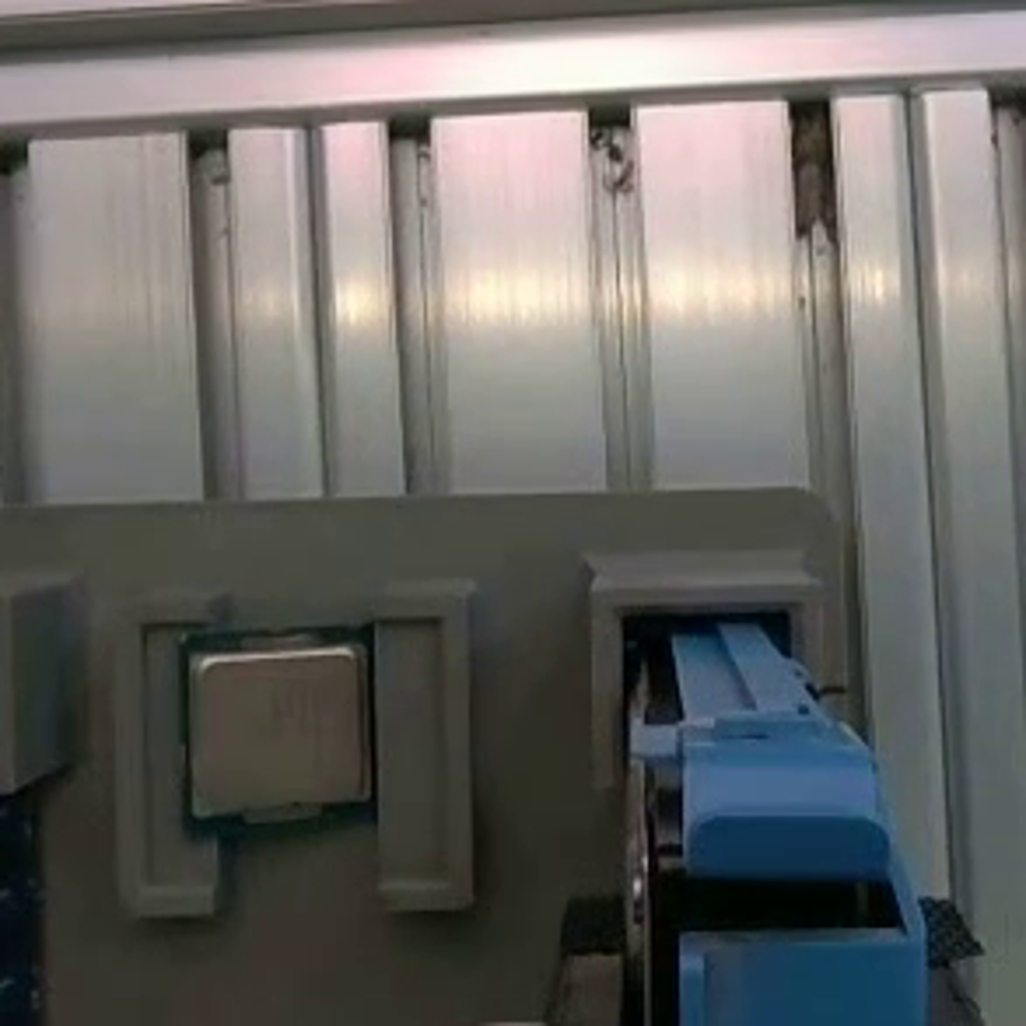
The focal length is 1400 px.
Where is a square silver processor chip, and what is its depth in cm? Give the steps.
Position in the image: (278, 705)
Opposite edges: (191, 730), (366, 725)
Size in pixels = √((366 - 191)² + (730 - 725)²) = 175 px
Actual size ≈ 3.1 cm
Depth = focal length · actual size / size in pixels = 1400 · 3.1 / 175 = 24.8 cm
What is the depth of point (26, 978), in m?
0.258
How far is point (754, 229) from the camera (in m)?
0.277
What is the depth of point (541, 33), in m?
0.278
